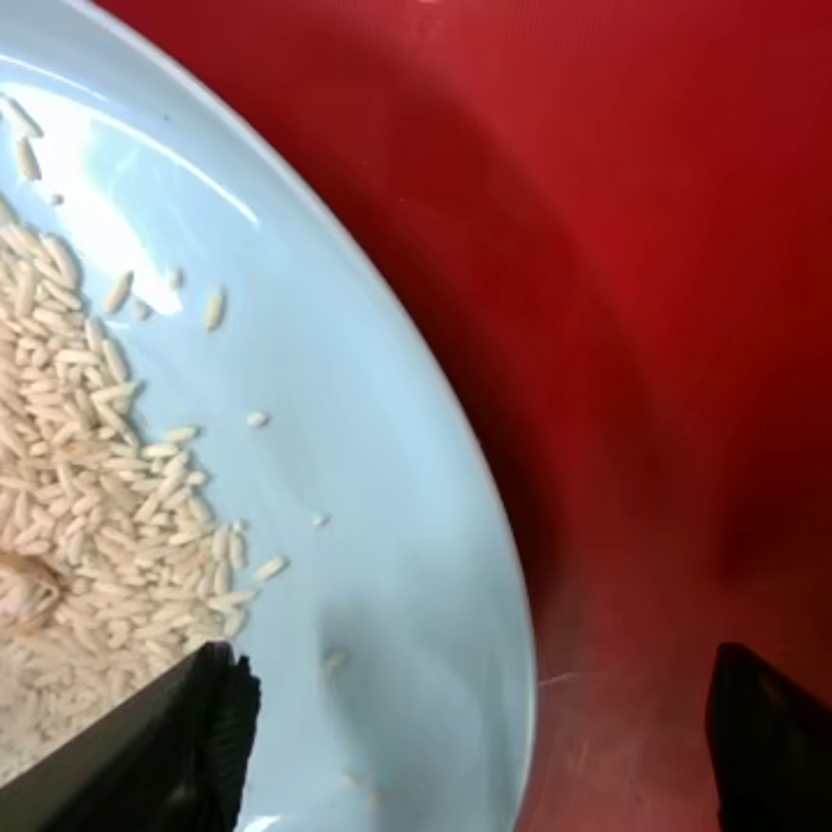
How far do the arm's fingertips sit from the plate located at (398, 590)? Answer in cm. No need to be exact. approx. 2 cm
